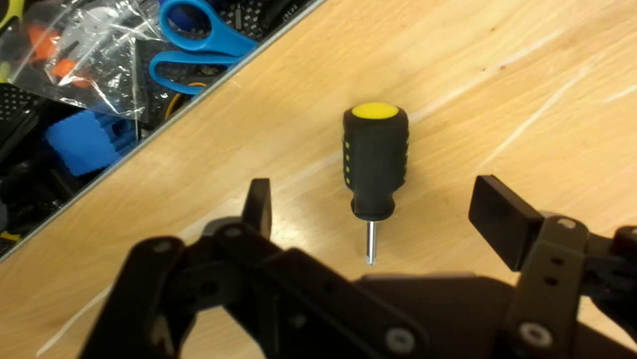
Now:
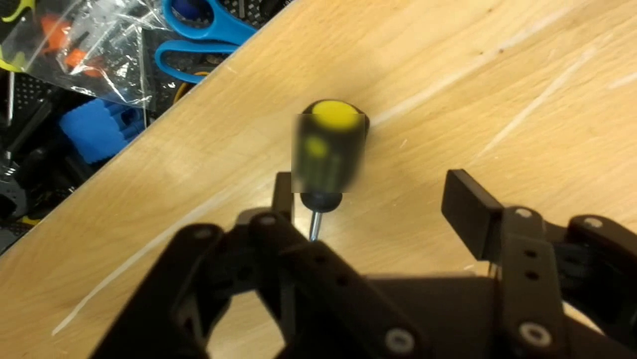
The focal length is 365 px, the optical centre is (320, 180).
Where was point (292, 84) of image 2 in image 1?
[298, 98]
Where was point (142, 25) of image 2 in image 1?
[135, 35]
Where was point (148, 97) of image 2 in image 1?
[141, 109]
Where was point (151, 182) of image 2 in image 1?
[149, 196]
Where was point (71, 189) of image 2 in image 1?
[56, 203]
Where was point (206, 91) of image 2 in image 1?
[210, 105]
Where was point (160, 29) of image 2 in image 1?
[155, 39]
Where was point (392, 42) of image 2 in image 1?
[398, 58]
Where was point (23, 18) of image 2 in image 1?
[9, 27]
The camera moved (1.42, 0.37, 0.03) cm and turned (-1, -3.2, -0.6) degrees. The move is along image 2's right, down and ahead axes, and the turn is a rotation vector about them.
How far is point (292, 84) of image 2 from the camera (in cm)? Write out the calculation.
Match in image 1: (298, 98)
Lens distortion: small
Corrected for the turn = (298, 98) rotated by (1, 3.2, 0.6) degrees = (319, 91)
Parallax in x = 319 - 292 = 27 px
Pixels from centre = 319 - 320 = -1 px
Depth = (focal length * move right - pixels from centre * move ahead) / parallax = (365 * 1.42 - (-1) * 0.03) / 27 = (518.3 - (-0.03)) / 27 = 518.33 / 27 = 19.2 cm
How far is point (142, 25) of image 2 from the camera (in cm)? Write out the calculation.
Match in image 1: (135, 35)
Lens distortion: small
Corrected for the turn = (135, 35) rotated by (1, 3.2, 0.6) degrees = (160, 30)
Parallax in x = 160 - 142 = 18 px
Pixels from centre = 160 - 320 = -160 px
Depth = (focal length * move right - pixels from centre * move ahead) / parallax = (365 * 1.42 - (-160) * 0.03) / 18 = (518.3 - (-4.8)) / 18 = 523.1 / 18 = 29.1 cm
